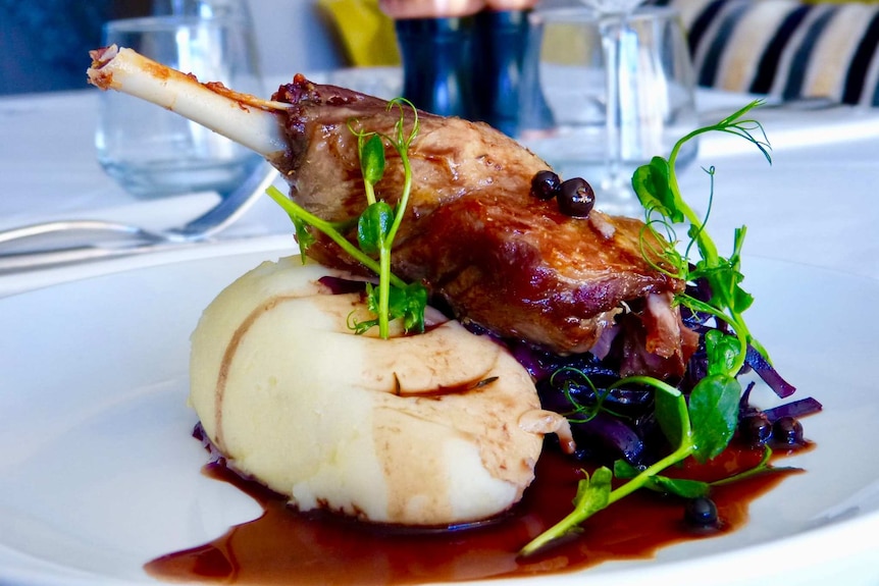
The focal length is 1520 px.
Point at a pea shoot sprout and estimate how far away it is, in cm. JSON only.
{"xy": [724, 351], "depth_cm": 41.7}
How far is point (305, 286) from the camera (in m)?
0.44
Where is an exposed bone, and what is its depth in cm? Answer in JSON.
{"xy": [191, 98], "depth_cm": 42.5}
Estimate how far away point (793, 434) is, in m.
0.42
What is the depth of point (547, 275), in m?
0.41
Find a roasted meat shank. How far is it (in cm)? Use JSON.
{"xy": [448, 214], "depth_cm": 42.0}
